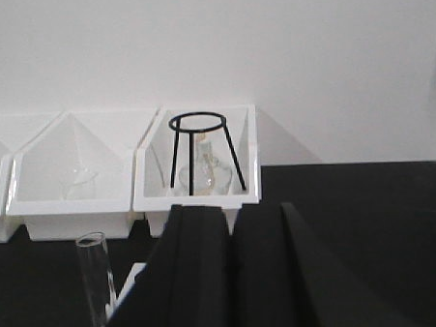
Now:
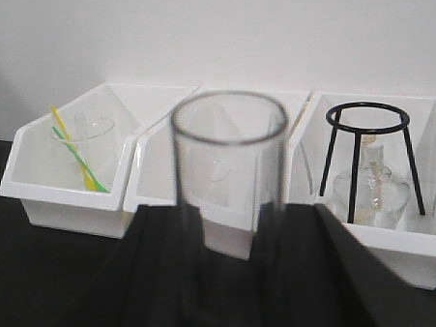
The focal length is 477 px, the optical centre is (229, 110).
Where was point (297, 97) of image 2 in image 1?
[147, 113]
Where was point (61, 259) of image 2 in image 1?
out of view
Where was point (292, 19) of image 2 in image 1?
[138, 52]
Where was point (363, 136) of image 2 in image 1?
[195, 135]
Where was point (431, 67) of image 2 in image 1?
[243, 83]
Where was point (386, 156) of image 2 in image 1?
[214, 149]
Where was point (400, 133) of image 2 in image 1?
[221, 130]
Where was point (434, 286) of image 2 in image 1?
hidden
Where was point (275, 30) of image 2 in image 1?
[124, 60]
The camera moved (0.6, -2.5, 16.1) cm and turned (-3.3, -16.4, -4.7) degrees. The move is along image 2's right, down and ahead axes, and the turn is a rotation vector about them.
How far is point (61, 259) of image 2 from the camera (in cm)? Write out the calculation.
In image 1: out of view, so can't triangulate
Depth by eye ~ 50.4 cm
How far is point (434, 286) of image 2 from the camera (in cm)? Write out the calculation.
In image 1: hidden, so can't triangulate
Depth by eye ~ 42.6 cm
